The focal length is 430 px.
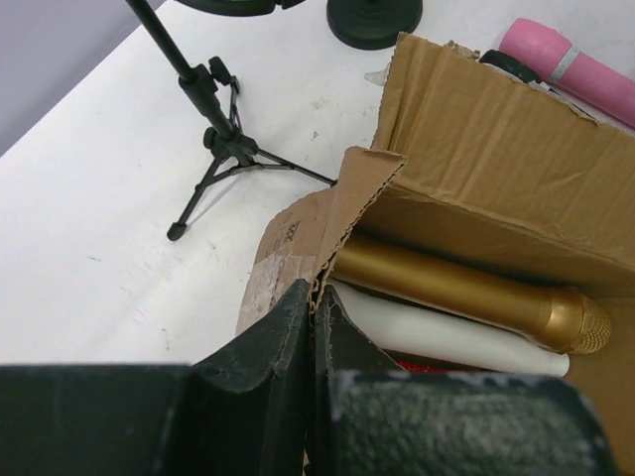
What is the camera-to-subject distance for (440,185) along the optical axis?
20.4cm

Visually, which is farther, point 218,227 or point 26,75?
point 26,75

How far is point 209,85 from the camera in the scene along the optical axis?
329 mm

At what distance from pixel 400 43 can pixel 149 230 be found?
0.368m

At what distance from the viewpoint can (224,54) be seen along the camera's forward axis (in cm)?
51.4

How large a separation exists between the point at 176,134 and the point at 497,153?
390mm

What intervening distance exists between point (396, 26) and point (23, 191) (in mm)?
467

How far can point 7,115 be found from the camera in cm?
50.9

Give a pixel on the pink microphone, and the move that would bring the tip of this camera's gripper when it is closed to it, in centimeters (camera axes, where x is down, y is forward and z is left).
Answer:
(616, 90), offset (-15.9, 24.8, -28.5)

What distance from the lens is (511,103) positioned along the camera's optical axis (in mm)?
191

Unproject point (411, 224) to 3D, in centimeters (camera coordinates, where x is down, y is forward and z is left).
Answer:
(-0.8, 24.0, -5.3)

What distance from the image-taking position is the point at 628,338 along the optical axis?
0.932ft

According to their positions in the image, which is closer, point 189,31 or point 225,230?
point 225,230

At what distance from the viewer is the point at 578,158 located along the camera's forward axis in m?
0.209

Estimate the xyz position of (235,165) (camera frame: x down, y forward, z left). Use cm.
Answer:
(-7.9, 47.0, 8.8)

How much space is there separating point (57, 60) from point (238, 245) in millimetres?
319

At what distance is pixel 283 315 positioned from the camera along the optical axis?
10.7 centimetres

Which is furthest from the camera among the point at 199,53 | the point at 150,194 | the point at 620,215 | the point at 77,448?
the point at 199,53
